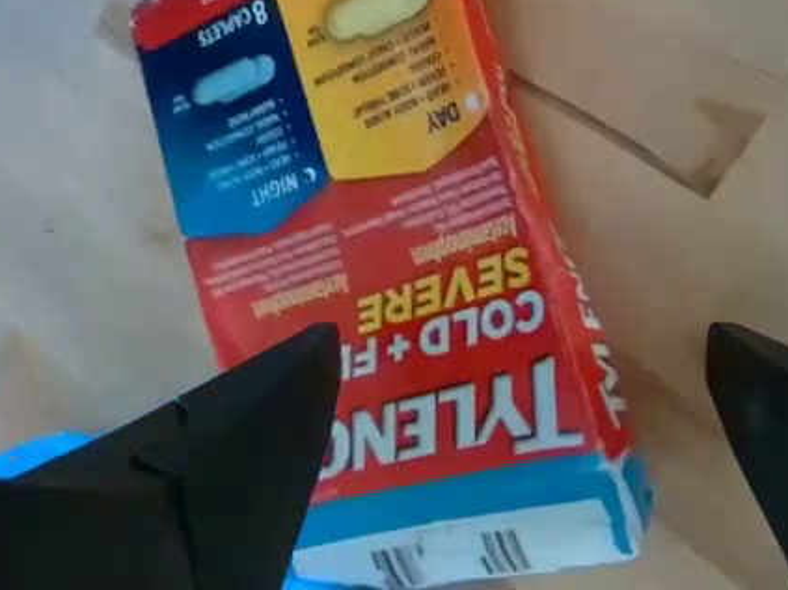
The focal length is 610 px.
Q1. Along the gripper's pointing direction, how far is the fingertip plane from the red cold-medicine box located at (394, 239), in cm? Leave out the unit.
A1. 0.8

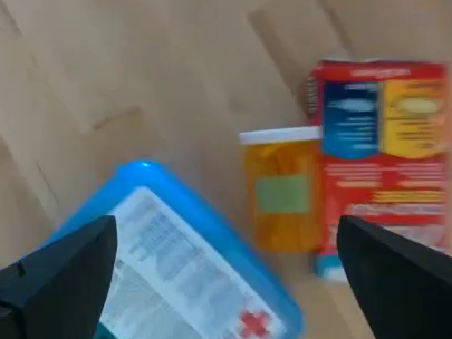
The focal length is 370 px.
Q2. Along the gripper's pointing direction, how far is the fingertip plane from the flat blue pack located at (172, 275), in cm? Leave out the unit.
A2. 7.5

